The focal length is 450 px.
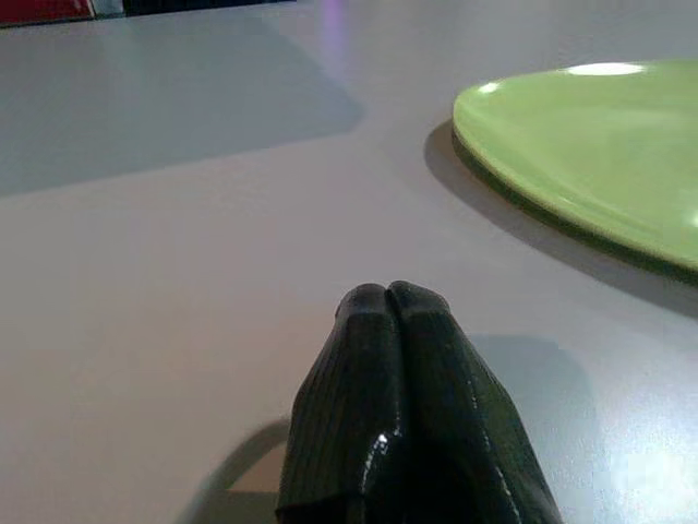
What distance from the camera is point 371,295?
3.61 inches

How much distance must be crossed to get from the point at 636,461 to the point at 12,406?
0.510 feet

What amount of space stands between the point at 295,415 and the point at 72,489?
0.221ft

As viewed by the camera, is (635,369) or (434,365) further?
(635,369)

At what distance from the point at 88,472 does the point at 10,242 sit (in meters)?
0.11

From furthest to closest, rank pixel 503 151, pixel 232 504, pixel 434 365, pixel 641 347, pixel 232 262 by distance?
pixel 503 151 → pixel 232 262 → pixel 641 347 → pixel 232 504 → pixel 434 365

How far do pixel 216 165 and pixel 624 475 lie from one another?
0.634 ft

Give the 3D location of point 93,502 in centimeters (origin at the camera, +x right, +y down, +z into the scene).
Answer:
(-5.7, 5.3, 9.6)

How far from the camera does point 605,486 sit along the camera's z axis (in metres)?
0.10

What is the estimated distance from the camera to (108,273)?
0.15 metres

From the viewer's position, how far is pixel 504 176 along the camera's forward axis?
0.19 meters

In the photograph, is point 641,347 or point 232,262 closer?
point 641,347

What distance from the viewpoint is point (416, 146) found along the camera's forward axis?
0.714 feet

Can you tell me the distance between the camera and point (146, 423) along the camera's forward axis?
10.9cm

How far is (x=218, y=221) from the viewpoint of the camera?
175mm

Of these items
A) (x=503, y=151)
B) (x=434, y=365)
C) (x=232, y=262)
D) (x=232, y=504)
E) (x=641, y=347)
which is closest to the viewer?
(x=434, y=365)

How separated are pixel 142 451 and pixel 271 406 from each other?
0.03m

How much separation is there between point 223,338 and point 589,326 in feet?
0.35

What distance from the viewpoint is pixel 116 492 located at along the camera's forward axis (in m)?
0.10

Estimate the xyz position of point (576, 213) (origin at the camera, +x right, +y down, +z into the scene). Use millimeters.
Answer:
(85, -18, 165)

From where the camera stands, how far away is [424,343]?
0.07m

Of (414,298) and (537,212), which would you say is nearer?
(414,298)

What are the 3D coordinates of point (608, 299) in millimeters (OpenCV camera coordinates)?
(80, 12, 136)
